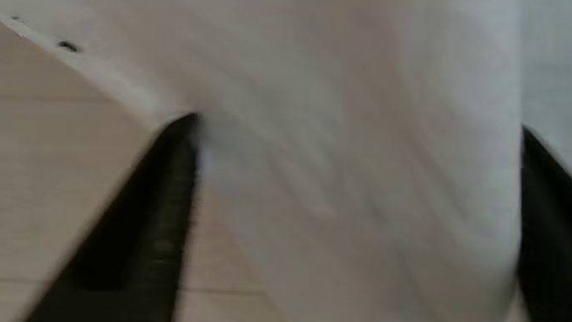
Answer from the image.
Operator: How far is the surface at (3, 282) from where the picture was taken?
Robot: 55.5 centimeters
Operator: Please report the distance between the lens and the surface at (7, 83).
Robot: 59.8 centimeters
Operator: How far does the camera sit from the surface at (18, 214)?
Robot: 56.9 centimeters
Operator: what depth is the surface at (83, 199) at
Robot: 57.0 centimeters
Operator: Let me know the depth of the surface at (62, 183).
Robot: 57.4 centimeters
